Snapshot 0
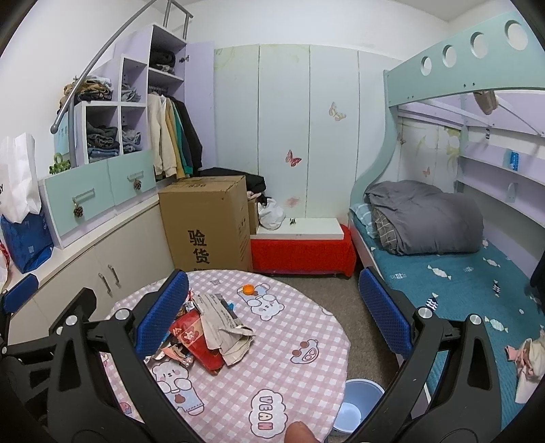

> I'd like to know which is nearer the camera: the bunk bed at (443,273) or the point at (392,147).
The bunk bed at (443,273)
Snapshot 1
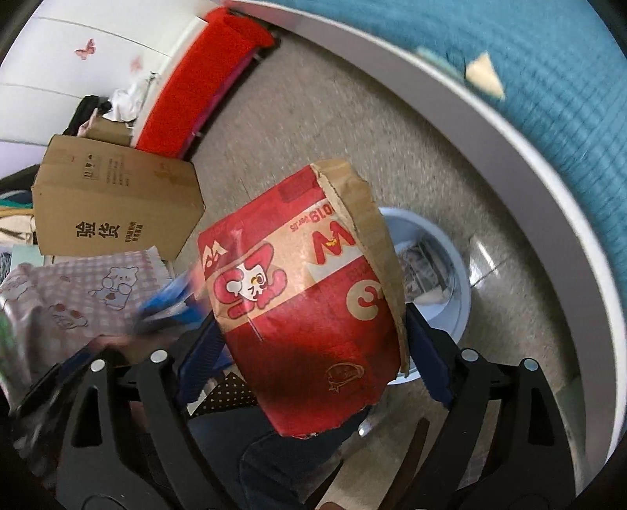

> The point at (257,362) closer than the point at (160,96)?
Yes
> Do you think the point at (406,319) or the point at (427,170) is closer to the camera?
The point at (406,319)
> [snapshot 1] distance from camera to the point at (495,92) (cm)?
10.1 cm
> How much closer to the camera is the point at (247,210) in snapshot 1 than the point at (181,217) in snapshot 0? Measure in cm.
97.6 cm
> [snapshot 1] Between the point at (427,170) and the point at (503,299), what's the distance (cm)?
34.7 cm
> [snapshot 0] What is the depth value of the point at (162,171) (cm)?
117.5 cm
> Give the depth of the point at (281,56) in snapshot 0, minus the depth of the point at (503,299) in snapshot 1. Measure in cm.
94.0 cm
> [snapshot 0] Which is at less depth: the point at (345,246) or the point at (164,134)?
The point at (164,134)
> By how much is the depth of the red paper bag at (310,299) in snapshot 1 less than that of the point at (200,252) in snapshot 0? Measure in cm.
106.2 cm
